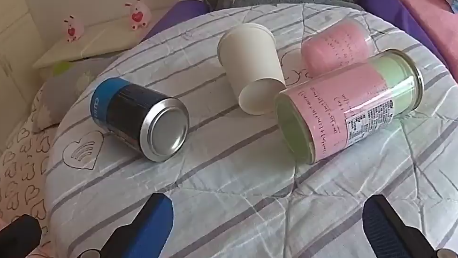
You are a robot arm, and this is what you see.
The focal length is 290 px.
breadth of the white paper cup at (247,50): 5.9 centimetres
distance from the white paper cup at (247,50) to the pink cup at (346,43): 11.2 centimetres
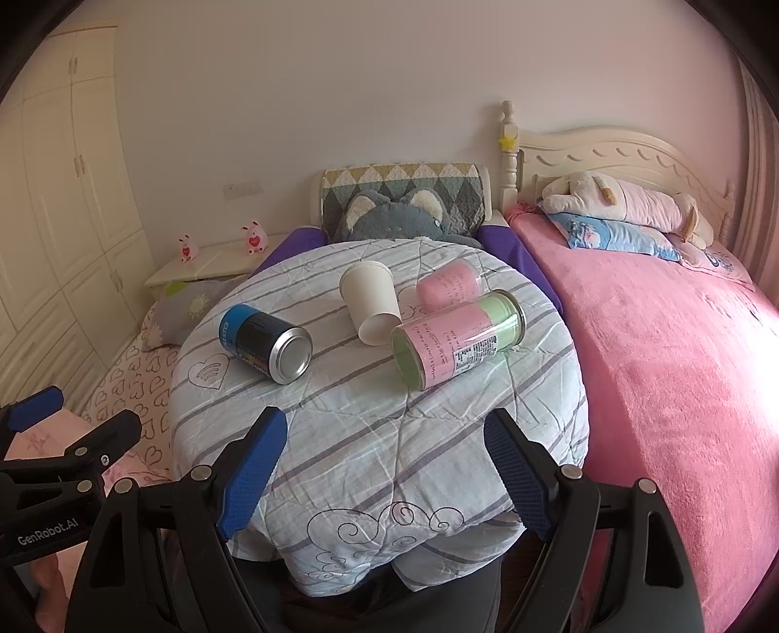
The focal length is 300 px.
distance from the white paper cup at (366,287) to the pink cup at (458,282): 11.4 centimetres
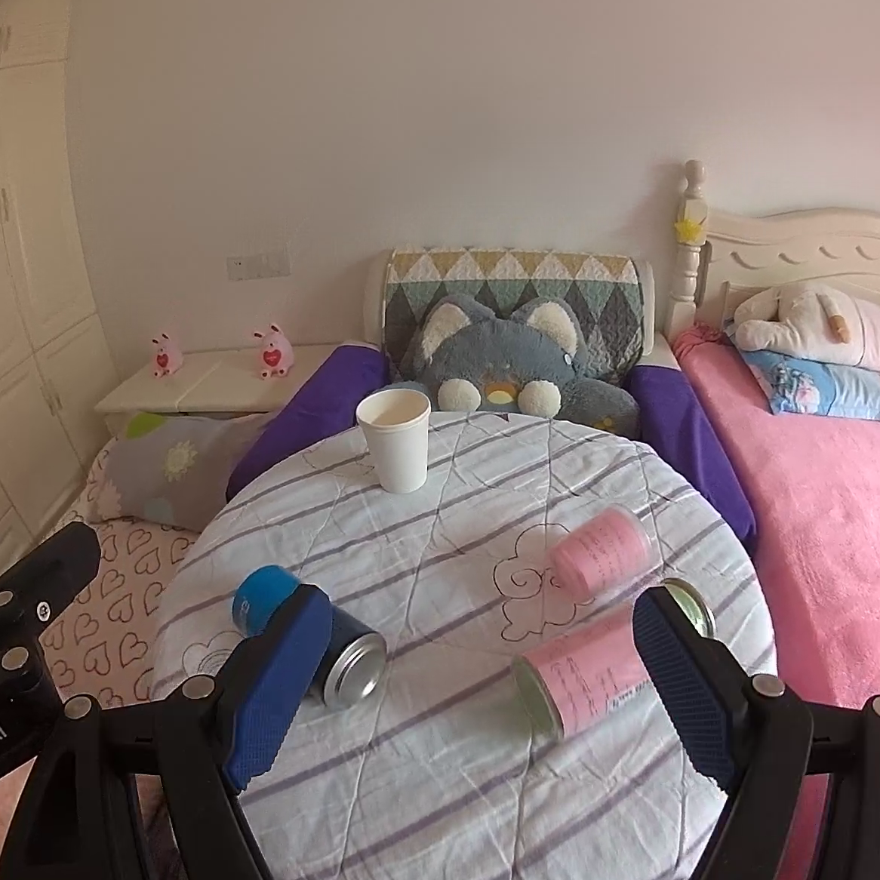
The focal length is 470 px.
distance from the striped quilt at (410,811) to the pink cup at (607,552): 23.8 centimetres
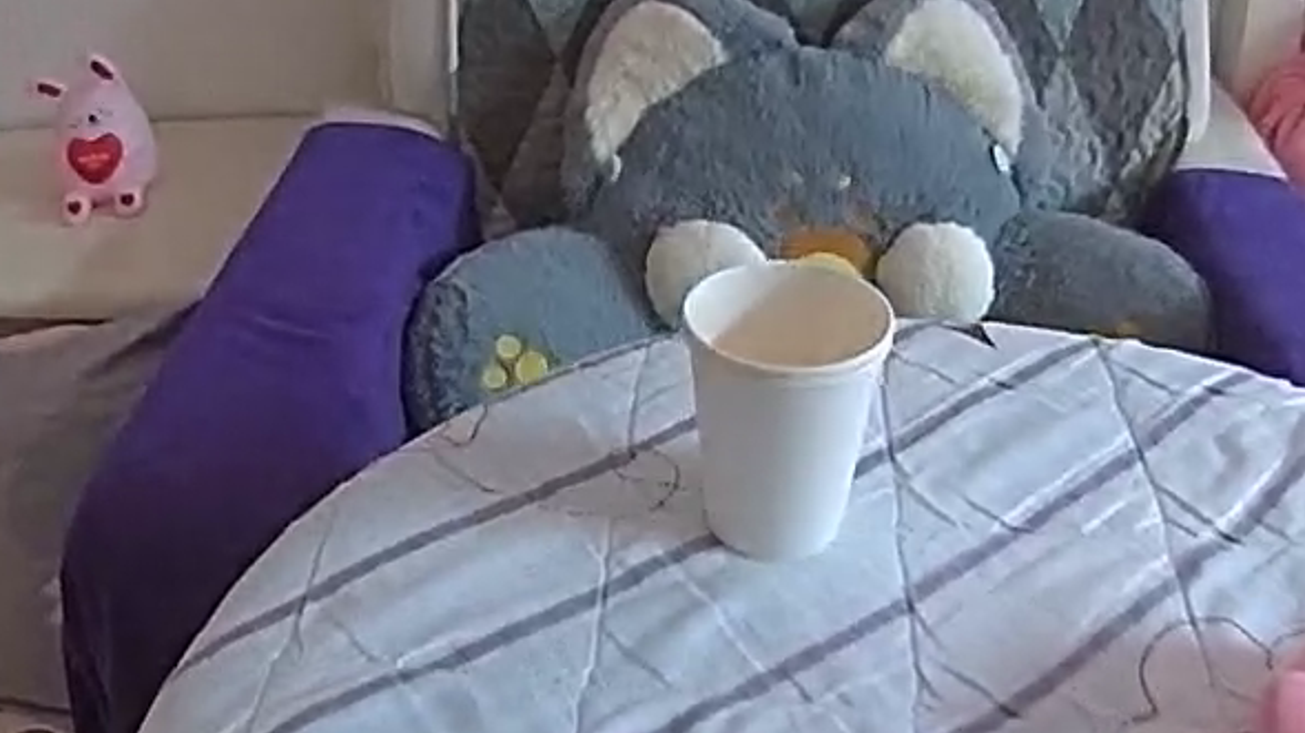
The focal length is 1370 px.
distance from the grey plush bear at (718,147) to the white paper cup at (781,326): 59.6 centimetres
